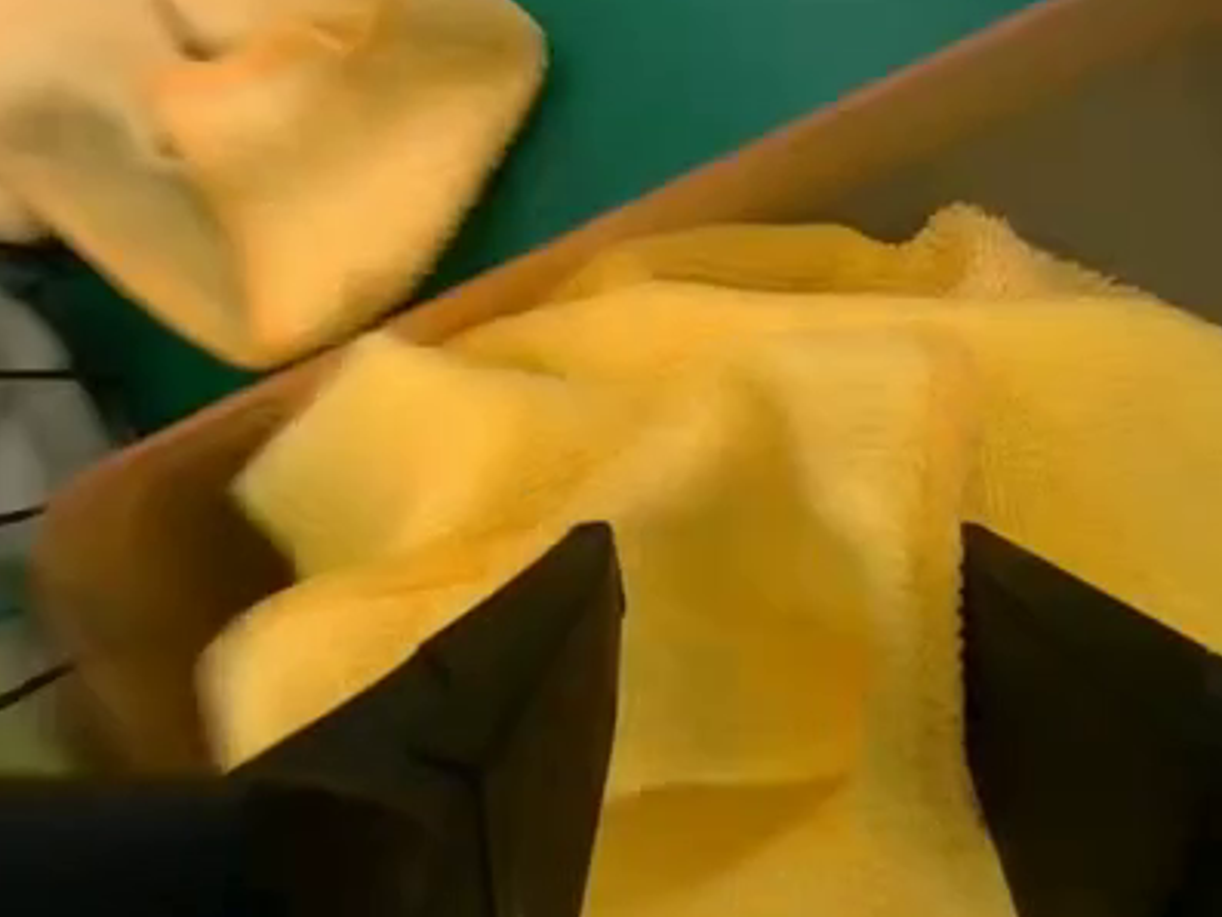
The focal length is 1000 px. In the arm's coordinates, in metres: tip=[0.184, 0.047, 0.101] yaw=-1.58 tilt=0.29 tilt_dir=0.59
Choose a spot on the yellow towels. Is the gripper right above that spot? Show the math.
Yellow towels: pixel (937, 472)
Where the gripper would land: (783, 572)
Gap right in the image: about 0.016 m
Gap up in the image: about 0.012 m
Image right, in the arm's axes = (cos(yaw), sin(yaw)) = (cos(-1.58), sin(-1.58)) = (-0.009, -1.000)
Image up, in the arm's axes = (-sin(yaw), cos(yaw)) = (1.000, -0.009)
Move = gap right * image right + gap up * image up = 0.016 * (-0.009, -1.000) + 0.012 * (1.000, -0.009) = (0.012, -0.016) m
Target = tip + move = (0.184, 0.047) + (0.012, -0.016) = (0.196, 0.031) m
Distance to move = sqrt(0.012^2 + (-0.016)^2) = 0.02000 m
Lined up (within 0.02 m)? 0.02000 >= 0.02, so no
